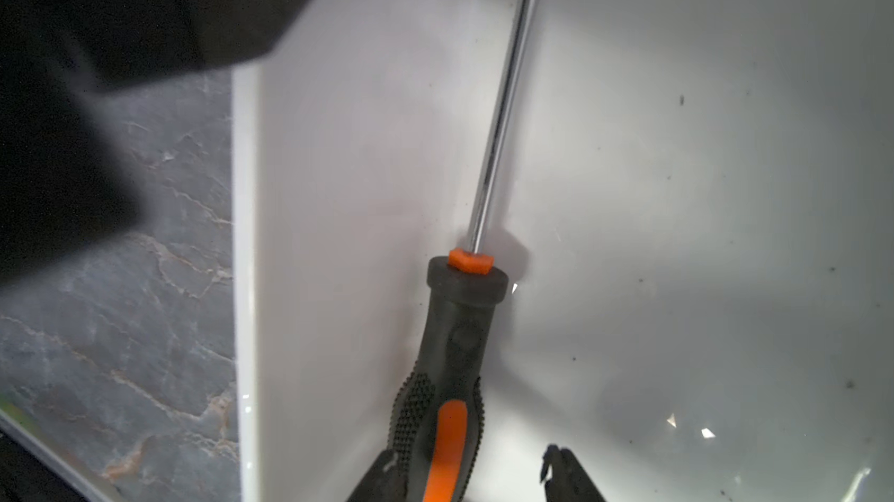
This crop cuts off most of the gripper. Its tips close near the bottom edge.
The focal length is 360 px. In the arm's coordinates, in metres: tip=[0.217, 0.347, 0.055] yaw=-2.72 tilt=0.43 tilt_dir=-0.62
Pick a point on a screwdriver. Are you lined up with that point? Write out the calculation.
Screwdriver: at (435, 432)
Where the gripper would land: (485, 435)
Error right in the image: about -0.014 m
Error up in the image: about 0.005 m
Image right, in the arm's axes = (cos(yaw), sin(yaw)) = (cos(-2.72), sin(-2.72)) = (-0.912, -0.409)
Image up, in the arm's axes = (-sin(yaw), cos(yaw)) = (0.409, -0.912)
Move = error right * image right + error up * image up = -0.014 * (-0.912, -0.409) + 0.005 * (0.409, -0.912) = (0.015, 0.001) m
Target = tip + move = (0.217, 0.347) + (0.015, 0.001) = (0.232, 0.348) m
Length of the move = sqrt(0.015^2 + 0.001^2) = 0.015 m
Lined up (within 0.02 m)? 0.015 < 0.02, so yes
